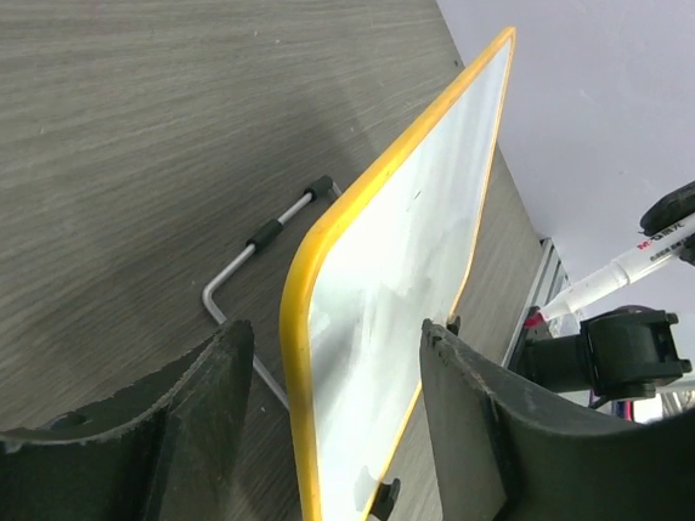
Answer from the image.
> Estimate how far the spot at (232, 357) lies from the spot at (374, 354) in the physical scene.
8.9cm.
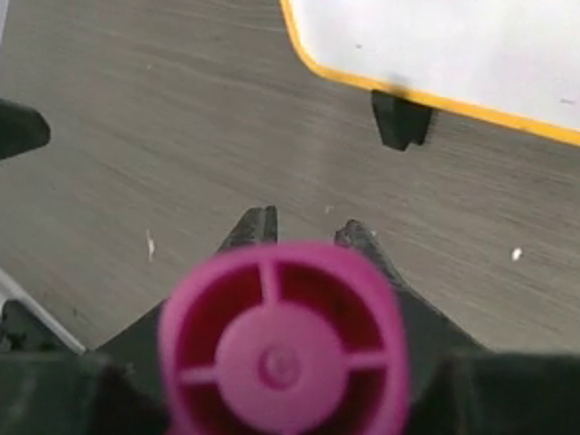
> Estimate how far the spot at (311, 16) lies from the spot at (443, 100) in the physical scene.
8.2cm.
